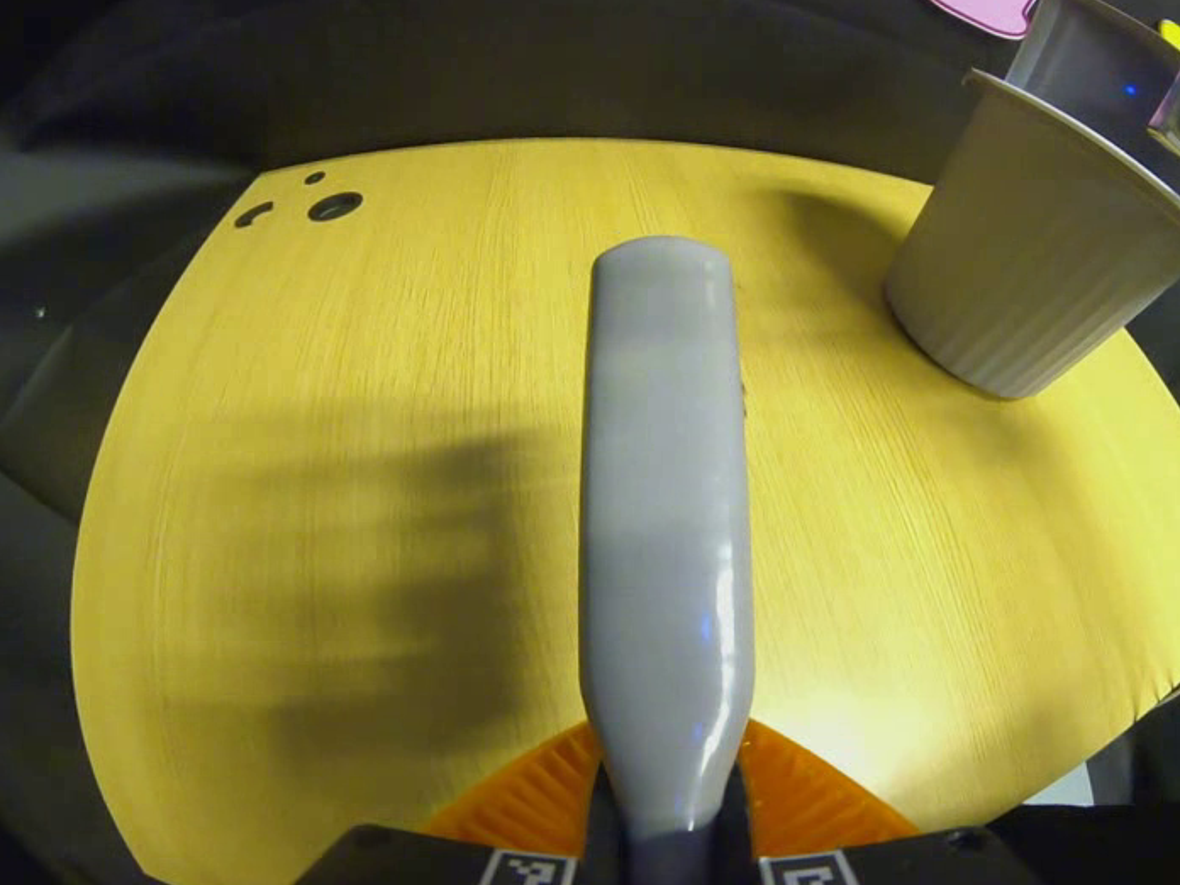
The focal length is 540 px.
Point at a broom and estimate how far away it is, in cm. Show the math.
Location: (667, 516)
Edge pixels: (580, 656), (753, 654)
Span in the image = sqrt((753 - 580)**2 + (656 - 654)**2) = 173 px
Physical span ~ 3.5 cm
Distance = focal length * physical span / span in the image = 540 * 3.5 / 173 = 10.9 cm
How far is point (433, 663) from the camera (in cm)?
21.5
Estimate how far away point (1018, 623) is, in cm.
28.5
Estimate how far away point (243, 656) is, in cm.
19.4
